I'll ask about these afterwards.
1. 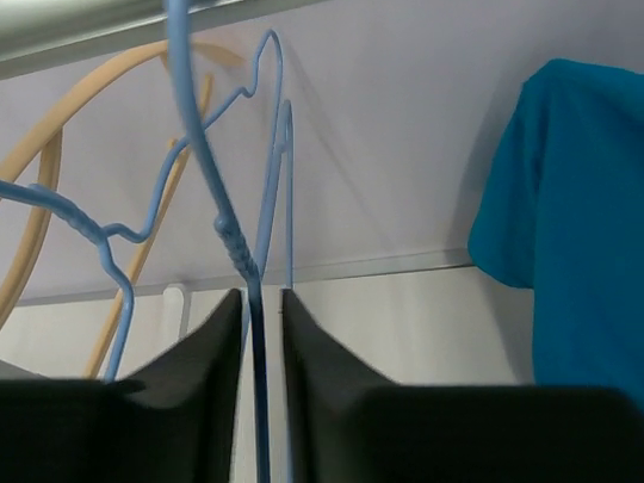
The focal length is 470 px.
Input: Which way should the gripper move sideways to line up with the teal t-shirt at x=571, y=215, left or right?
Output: right
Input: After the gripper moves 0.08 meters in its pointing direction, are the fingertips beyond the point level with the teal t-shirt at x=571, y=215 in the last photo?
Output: No
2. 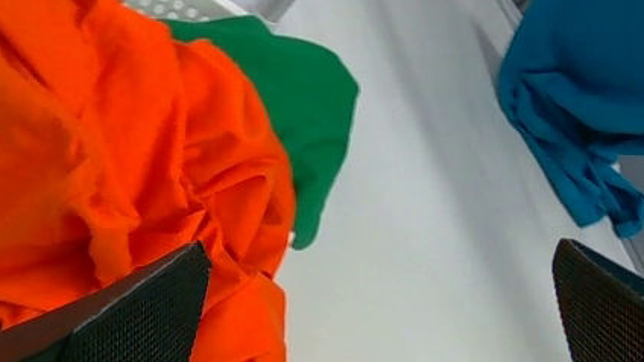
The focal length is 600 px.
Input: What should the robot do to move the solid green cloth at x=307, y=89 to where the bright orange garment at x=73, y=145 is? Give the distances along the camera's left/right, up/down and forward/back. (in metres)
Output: 0.072 left, then 0.053 down, then 0.189 back
